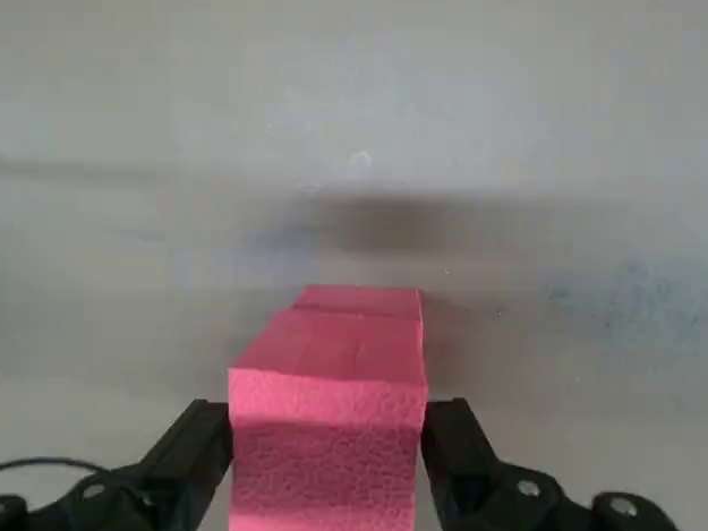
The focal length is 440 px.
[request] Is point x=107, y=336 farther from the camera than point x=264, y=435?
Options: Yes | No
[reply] Yes
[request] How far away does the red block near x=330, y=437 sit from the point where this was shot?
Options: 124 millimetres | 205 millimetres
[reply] 124 millimetres
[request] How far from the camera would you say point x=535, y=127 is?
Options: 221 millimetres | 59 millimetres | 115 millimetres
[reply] 221 millimetres
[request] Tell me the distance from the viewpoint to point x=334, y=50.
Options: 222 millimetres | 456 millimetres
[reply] 222 millimetres
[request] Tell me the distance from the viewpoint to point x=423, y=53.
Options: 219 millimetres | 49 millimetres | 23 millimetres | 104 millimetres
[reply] 219 millimetres
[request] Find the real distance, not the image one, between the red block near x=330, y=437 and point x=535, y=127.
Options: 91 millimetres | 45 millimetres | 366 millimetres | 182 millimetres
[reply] 182 millimetres
